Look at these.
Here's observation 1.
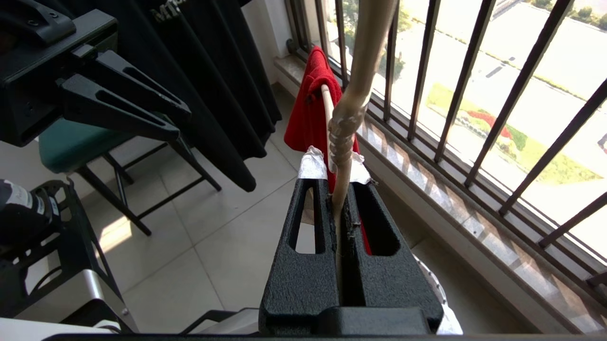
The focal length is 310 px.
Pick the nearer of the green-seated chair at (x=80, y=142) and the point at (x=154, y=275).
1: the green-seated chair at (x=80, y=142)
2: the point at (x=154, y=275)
1
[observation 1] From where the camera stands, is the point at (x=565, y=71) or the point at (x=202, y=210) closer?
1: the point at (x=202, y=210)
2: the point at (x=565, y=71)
2
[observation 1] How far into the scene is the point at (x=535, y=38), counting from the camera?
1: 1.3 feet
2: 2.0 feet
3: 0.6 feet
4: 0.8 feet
2
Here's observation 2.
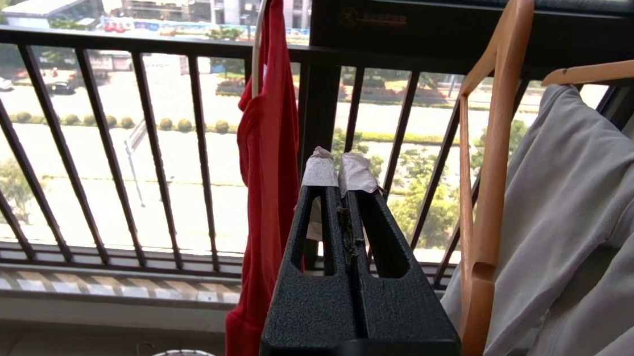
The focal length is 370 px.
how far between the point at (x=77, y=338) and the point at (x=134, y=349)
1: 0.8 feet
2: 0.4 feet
1
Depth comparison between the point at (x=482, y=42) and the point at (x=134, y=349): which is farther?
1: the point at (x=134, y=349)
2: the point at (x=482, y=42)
1
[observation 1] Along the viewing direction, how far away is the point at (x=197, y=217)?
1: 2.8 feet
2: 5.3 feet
2
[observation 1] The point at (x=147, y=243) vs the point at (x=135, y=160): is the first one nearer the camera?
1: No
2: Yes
2
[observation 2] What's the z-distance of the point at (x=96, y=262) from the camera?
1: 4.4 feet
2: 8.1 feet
1
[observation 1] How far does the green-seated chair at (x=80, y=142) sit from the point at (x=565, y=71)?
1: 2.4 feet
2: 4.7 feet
2
